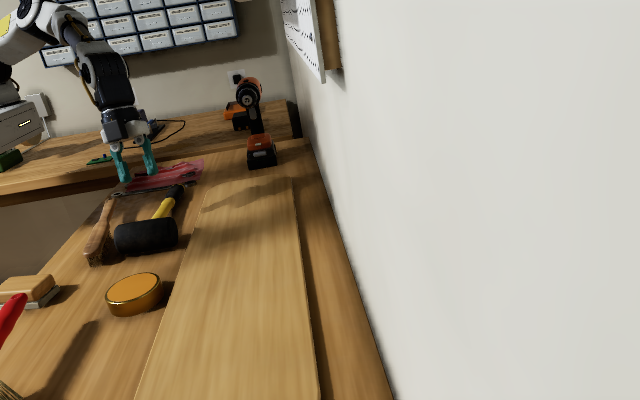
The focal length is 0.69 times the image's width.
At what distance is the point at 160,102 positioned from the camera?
2.032 meters

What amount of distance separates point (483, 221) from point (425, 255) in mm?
86

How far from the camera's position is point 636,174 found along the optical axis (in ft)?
0.252

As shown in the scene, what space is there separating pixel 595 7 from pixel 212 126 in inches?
68.80

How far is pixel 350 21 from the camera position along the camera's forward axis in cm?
32.5

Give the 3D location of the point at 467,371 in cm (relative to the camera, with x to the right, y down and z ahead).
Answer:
(6.4, 7.4, 19.4)

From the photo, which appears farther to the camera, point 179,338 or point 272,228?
point 272,228

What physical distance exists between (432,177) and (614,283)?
4.33 inches

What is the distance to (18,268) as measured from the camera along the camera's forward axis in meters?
2.269

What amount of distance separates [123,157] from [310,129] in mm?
687

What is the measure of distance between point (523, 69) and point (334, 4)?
0.315 meters

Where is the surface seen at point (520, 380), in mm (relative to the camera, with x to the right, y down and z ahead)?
(63, 57, 140)

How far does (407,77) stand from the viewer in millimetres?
205

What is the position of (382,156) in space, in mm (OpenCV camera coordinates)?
(41, -29, 296)

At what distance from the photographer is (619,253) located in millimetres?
85

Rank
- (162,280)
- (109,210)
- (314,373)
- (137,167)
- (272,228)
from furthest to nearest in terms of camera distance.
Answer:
(137,167), (109,210), (272,228), (162,280), (314,373)

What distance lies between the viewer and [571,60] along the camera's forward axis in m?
0.089

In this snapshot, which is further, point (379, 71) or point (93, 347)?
point (93, 347)

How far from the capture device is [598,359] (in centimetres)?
9.7

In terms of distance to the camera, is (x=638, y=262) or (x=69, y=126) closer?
(x=638, y=262)

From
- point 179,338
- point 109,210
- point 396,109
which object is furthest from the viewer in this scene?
point 109,210

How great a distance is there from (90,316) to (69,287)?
0.122 meters

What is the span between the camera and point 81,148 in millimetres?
1730
